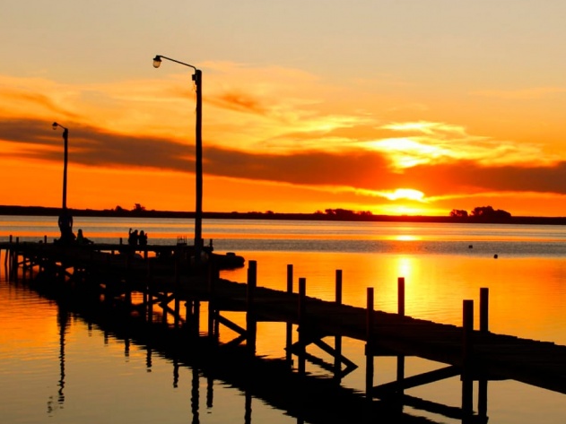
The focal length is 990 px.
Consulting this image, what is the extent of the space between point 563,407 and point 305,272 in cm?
5181

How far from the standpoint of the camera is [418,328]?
23.8 meters

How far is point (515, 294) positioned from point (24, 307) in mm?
27112

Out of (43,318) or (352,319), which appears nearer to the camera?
(352,319)

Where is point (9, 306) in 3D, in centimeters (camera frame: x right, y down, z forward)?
(-1218, 419, 4416)

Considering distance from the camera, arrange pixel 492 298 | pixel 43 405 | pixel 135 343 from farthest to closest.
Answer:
pixel 492 298
pixel 135 343
pixel 43 405

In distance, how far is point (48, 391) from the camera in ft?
76.1

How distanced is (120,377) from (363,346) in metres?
8.81

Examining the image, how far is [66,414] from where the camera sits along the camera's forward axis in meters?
20.7

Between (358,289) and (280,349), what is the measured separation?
27301 millimetres

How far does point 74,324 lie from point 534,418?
21338mm

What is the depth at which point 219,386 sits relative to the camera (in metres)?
24.6

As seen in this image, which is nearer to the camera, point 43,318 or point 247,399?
point 247,399

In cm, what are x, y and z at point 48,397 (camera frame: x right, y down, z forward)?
(-530, 420, 2240)

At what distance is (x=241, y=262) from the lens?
75111 mm

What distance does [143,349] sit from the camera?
103 feet

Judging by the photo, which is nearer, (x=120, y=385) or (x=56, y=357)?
(x=120, y=385)

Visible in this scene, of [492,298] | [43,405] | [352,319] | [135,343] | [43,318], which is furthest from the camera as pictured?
[492,298]

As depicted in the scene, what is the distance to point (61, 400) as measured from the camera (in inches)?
872

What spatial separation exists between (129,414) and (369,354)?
5589 mm

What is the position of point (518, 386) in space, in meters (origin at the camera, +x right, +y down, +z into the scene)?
(5.91, 4.40, 24.76)

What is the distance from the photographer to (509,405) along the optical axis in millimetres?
22505

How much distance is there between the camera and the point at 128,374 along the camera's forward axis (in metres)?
26.2
